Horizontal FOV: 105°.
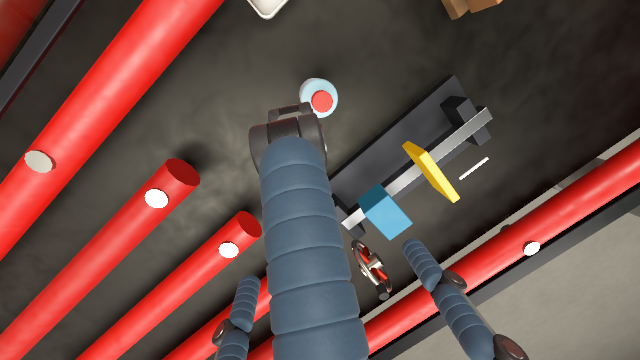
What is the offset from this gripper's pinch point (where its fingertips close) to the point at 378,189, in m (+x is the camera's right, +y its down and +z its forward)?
(0.097, -0.015, 0.242)

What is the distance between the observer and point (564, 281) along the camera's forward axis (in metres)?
2.012

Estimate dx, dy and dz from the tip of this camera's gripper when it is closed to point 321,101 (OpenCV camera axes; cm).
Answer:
(0.1, -13.4, 15.2)

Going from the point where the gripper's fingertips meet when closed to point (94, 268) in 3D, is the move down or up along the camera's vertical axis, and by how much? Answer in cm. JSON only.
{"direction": "down", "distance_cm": 13.4}

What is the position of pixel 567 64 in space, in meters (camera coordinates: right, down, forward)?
(0.490, -0.229, 0.489)

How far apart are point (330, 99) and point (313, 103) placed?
0.023 metres

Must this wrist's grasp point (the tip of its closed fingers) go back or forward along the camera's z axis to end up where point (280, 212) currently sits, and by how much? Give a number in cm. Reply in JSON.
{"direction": "back", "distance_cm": 12.6}

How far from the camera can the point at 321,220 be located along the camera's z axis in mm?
47

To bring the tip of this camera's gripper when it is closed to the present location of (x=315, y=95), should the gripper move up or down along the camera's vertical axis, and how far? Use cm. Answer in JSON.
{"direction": "up", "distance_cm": 14.1}

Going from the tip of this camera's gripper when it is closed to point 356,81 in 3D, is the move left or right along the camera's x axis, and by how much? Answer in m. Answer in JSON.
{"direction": "right", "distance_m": 0.068}

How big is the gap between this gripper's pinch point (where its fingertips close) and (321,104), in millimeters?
202

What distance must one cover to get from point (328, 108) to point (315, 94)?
25 millimetres

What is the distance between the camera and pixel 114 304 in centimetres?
61.2

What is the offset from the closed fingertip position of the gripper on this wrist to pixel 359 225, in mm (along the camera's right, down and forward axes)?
(77, 59, 315)

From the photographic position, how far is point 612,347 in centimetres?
247.0

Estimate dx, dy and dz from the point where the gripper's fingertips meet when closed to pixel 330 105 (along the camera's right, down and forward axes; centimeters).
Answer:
(1.3, -13.0, 15.5)

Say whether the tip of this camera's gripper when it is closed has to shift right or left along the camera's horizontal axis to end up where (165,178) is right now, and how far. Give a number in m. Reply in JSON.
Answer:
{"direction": "left", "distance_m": 0.256}

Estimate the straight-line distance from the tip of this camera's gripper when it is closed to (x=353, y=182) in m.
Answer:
0.339

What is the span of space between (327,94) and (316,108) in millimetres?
23

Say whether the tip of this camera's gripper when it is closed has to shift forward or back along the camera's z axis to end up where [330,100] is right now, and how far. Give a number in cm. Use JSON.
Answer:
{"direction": "forward", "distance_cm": 15.3}
